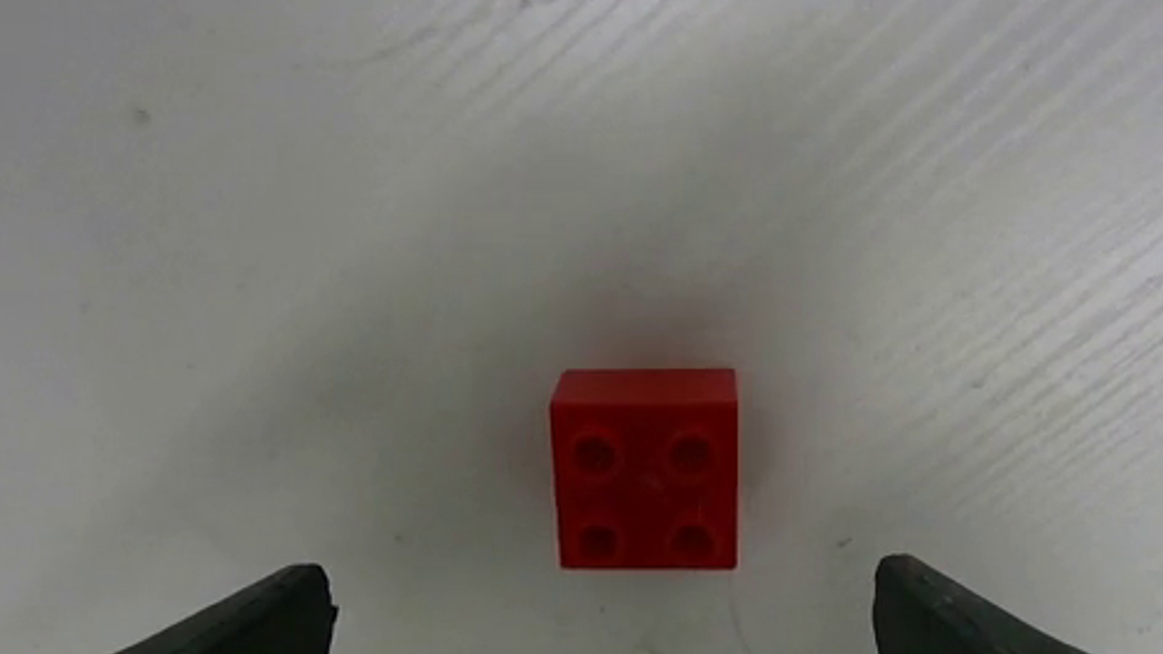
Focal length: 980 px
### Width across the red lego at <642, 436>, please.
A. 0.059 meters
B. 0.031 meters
B.

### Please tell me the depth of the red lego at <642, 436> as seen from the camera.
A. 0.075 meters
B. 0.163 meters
B.

